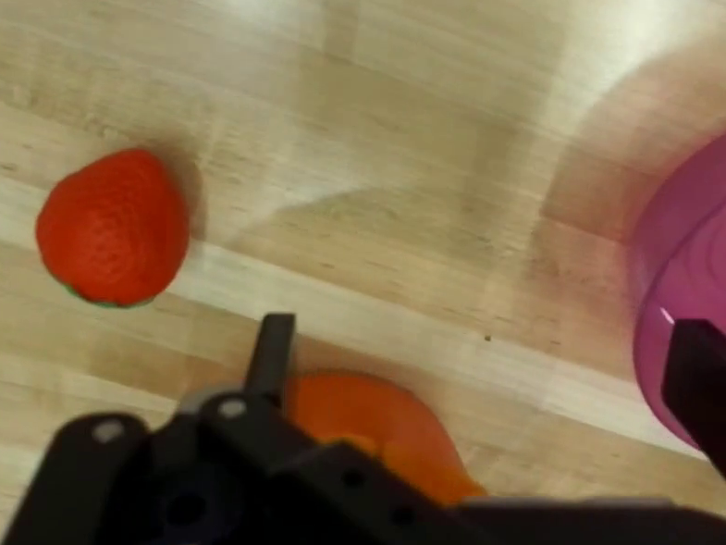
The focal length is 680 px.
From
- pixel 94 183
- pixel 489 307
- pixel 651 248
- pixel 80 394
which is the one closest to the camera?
pixel 94 183

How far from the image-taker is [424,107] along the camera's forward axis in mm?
210

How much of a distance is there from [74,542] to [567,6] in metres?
0.180

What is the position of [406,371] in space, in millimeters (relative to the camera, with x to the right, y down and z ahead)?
(17, 39, 267)

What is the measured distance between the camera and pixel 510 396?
0.893ft

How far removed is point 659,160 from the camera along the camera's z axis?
0.711 feet

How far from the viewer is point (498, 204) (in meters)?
0.227

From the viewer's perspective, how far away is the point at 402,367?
0.873 feet

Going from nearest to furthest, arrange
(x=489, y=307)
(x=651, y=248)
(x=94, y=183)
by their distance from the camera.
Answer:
1. (x=94, y=183)
2. (x=651, y=248)
3. (x=489, y=307)

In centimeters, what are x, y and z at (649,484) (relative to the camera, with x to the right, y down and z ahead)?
(12.5, 9.2, 29.7)

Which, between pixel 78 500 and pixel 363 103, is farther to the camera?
pixel 363 103

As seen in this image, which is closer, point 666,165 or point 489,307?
point 666,165

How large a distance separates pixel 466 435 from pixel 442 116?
0.457 feet

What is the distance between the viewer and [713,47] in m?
0.197

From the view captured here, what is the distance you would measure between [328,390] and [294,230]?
0.195ft

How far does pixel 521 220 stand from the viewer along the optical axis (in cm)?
23.0

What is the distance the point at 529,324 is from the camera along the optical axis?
0.830 feet

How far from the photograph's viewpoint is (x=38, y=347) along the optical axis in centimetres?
26.8

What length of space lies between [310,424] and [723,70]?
167mm

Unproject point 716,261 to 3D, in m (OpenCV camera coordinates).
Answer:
(0.120, -0.004, 0.232)

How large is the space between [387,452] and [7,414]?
17.9cm

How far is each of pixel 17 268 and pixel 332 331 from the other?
0.118 m

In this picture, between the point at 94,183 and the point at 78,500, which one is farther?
the point at 94,183
